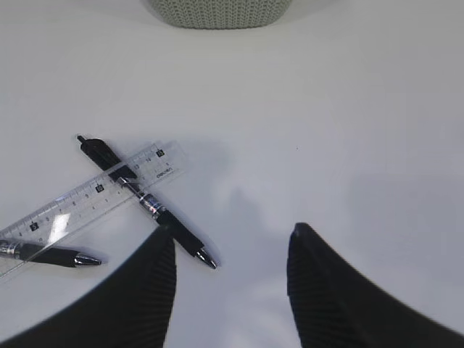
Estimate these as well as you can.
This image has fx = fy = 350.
To center on the pen, the arm must translate left.
From the hand's current position, the ruler is to the left.
Going by the hand-eye camera, the hand must shift toward the basket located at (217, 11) up.
